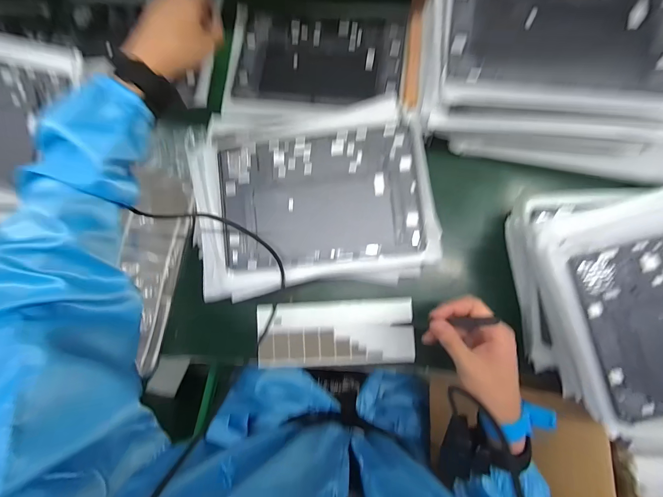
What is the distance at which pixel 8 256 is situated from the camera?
0.26 metres

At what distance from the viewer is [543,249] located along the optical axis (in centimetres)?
32.6

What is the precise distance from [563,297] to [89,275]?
1.522 feet

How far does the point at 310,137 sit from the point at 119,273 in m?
0.27

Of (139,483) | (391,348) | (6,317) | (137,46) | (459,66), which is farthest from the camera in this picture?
(391,348)

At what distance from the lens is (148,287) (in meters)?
0.47

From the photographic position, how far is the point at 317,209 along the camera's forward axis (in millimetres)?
416

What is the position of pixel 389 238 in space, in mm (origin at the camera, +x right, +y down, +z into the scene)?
(74, -12, 405)

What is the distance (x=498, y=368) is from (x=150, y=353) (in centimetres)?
45.3

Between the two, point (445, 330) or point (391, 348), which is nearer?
point (445, 330)

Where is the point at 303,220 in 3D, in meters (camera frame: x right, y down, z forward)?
(-0.036, -0.036, 0.416)

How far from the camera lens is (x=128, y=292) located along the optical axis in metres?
0.35

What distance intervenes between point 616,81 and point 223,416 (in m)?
0.70

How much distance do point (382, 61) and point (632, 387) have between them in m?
0.51

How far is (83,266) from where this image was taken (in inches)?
11.66

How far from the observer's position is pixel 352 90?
0.49m

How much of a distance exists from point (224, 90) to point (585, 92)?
18.77 inches

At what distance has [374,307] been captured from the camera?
0.45 metres

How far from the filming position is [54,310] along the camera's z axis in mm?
269

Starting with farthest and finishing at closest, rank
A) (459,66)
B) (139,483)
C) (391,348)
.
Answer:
(391,348) > (459,66) > (139,483)

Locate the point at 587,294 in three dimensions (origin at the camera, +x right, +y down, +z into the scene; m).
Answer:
(0.259, 0.046, 0.324)

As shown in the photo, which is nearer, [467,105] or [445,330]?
[445,330]

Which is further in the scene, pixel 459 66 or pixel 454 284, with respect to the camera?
pixel 454 284
